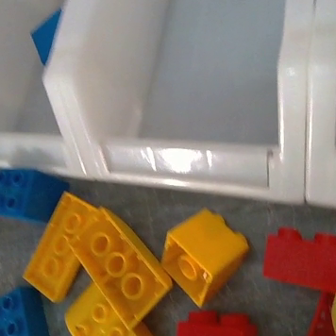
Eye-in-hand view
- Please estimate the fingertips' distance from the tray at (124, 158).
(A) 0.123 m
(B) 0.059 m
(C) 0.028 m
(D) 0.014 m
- A
